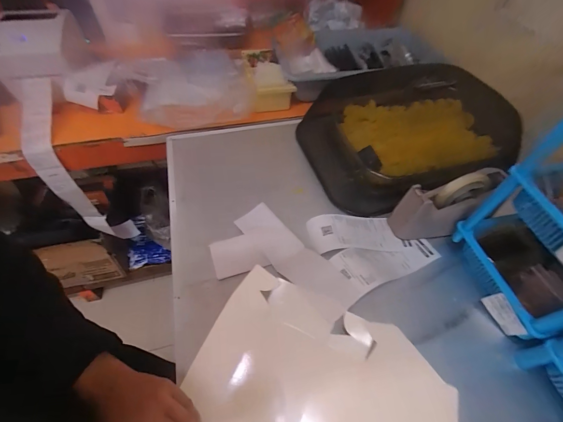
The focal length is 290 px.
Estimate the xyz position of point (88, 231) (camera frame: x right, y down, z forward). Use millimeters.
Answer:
(-746, 77, 1107)

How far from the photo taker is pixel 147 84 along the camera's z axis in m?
0.76

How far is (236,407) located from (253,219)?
295 millimetres

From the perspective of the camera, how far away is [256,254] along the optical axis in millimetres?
510

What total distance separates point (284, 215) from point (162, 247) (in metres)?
0.78

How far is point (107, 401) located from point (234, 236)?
11.50 inches

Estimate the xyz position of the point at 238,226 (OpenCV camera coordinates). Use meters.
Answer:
(-0.082, 0.029, 0.545)

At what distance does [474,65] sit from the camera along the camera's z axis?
82.1 centimetres

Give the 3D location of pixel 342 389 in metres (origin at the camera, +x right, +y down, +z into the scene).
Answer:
(0.084, 0.245, 0.393)

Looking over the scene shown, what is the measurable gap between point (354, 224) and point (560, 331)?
1.010 feet

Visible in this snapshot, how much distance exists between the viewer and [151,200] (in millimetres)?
1017

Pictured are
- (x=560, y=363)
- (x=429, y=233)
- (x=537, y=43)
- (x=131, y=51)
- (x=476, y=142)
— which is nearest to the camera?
(x=560, y=363)

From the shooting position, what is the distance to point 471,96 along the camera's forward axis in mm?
689

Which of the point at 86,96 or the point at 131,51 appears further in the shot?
the point at 131,51

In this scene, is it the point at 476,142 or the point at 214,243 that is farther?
the point at 476,142

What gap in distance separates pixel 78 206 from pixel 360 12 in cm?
123.4

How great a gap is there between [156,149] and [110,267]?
626mm

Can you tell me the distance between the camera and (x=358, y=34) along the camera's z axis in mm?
942

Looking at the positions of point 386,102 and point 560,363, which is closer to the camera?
point 560,363

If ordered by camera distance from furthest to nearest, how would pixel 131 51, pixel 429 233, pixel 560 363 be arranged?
pixel 131 51 → pixel 429 233 → pixel 560 363

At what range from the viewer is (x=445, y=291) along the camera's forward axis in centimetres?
48.0

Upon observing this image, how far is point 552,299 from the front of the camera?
41.0cm

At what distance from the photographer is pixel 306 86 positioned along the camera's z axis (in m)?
0.78
